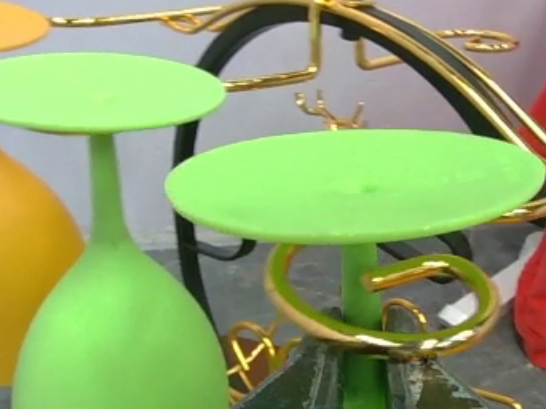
Prompt: Say which is more distant from the camera: pixel (5, 19) or pixel (144, 240). Reply in plain English.
Response: I think pixel (144, 240).

Prompt: distance from camera to pixel (497, 397)? Round it. Reply in plain English.
Response: About 45 centimetres from the camera.

Prompt: Depth of pixel (187, 242) from the viewer? Round it. Reply in plain English.
Response: Maybe 40 centimetres.

Prompt: Tell me how far into the scene pixel (197, 309) sits, measured from the camera. Round it. Reply in plain English.
Response: About 24 centimetres.

